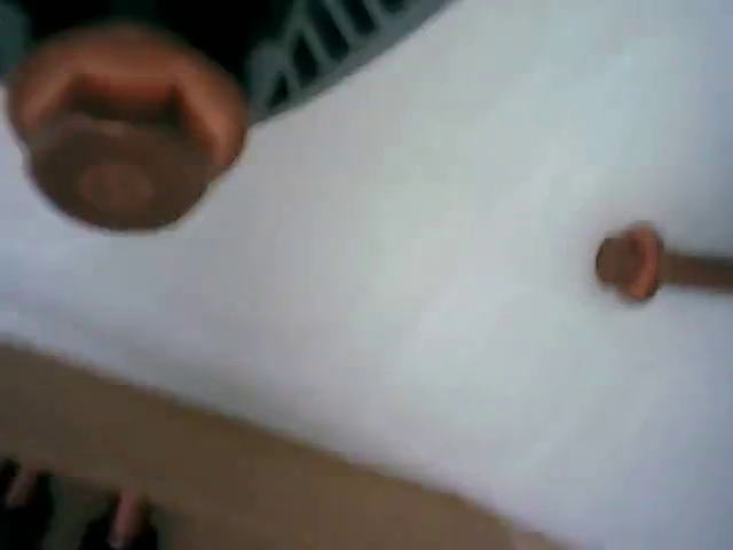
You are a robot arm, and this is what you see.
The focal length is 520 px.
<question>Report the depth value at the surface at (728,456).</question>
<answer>Looks like 22.4 cm.</answer>
